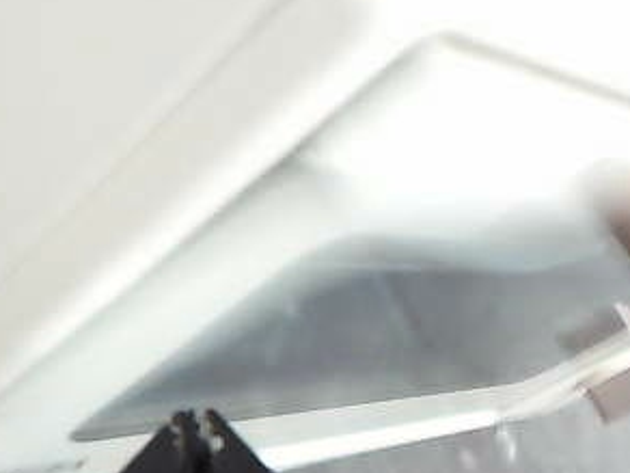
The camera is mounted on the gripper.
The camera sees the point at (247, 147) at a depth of 12 cm.
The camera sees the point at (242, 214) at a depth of 14 cm.
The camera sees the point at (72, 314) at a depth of 14 cm.
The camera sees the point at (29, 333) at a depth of 15 cm.
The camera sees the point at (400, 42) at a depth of 11 cm.
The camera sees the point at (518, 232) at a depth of 20 cm.
